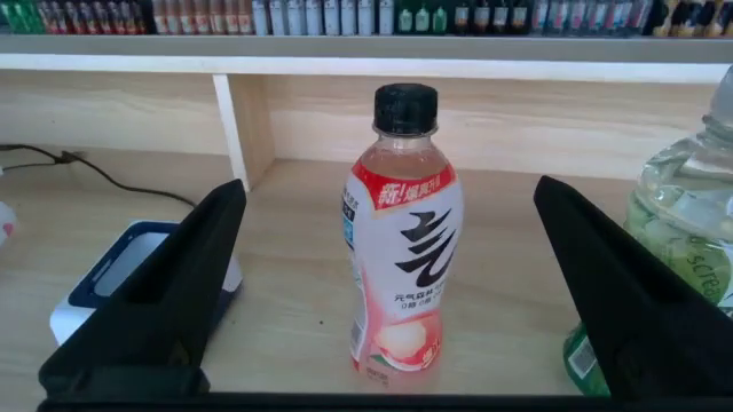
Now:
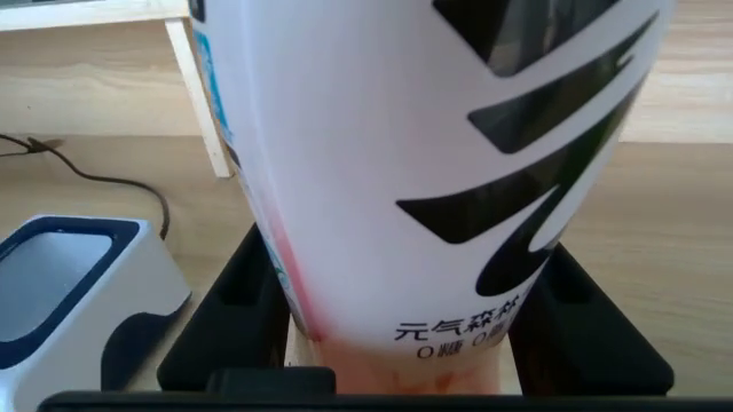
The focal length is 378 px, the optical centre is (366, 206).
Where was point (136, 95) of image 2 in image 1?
[162, 117]
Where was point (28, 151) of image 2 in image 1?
[55, 162]
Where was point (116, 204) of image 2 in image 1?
[152, 211]
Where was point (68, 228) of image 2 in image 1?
[167, 233]
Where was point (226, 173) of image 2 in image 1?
[247, 188]
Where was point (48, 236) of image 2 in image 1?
[148, 234]
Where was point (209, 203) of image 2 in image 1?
hidden
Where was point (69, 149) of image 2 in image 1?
[94, 161]
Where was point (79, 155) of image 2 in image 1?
[105, 167]
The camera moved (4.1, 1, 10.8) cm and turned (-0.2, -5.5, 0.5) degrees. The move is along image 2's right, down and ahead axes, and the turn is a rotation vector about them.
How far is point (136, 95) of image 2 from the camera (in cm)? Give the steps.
Match in image 1: (162, 117)
Lens distortion: small
With the camera's turn undone = (162, 117) rotated by (0.2, 5.5, -0.5) degrees = (206, 121)
Parallax in x = 206 - 136 = 70 px
Pixels from centre = 206 - 366 = -160 px
Depth = (focal length * move right - pixels from centre * move ahead) / parallax = (378 * 4.1 - (-160) * 10.8) / 70 = (1549.8 - (-1728)) / 70 = 3277.8 / 70 = 46.8 cm
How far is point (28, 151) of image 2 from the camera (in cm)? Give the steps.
Match in image 1: (55, 162)
Lens distortion: small
With the camera's turn undone = (55, 162) rotated by (0.2, 5.5, -0.5) degrees = (111, 166)
Parallax in x = 111 - 28 = 83 px
Pixels from centre = 111 - 366 = -255 px
Depth = (focal length * move right - pixels from centre * move ahead) / parallax = (378 * 4.1 - (-255) * 10.8) / 83 = (1549.8 - (-2754)) / 83 = 4303.8 / 83 = 51.9 cm
